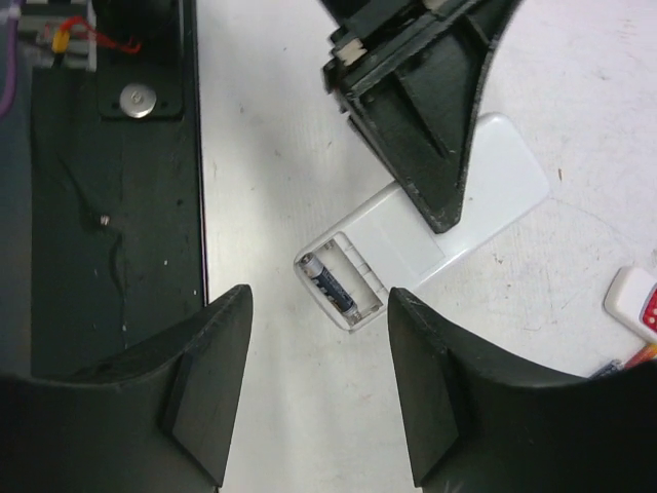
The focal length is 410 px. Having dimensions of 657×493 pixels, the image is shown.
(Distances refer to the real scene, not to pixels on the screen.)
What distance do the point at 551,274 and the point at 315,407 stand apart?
0.832ft

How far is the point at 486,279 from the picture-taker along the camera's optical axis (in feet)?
1.23

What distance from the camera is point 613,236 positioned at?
39.9 cm

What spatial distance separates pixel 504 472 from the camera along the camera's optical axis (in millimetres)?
61

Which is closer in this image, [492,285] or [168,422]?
[168,422]

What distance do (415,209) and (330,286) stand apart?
5.8 cm

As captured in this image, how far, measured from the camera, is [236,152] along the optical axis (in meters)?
0.36

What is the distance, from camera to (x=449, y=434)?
0.254 ft

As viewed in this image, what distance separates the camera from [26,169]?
33.0 centimetres

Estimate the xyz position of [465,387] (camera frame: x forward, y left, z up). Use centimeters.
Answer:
(6.9, -2.4, -2.4)

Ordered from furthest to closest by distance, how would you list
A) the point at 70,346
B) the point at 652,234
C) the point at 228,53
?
1. the point at 652,234
2. the point at 228,53
3. the point at 70,346

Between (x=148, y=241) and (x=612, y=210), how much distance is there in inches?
17.46

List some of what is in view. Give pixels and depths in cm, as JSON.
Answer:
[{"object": "red-and-white remote", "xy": [634, 298], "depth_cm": 37.6}]

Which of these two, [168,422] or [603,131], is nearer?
[168,422]

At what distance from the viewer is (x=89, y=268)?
0.33 metres

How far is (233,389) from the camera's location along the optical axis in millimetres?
120

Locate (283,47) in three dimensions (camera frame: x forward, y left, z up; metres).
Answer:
(0.379, 0.040, 0.186)

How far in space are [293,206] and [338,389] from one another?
0.16 m
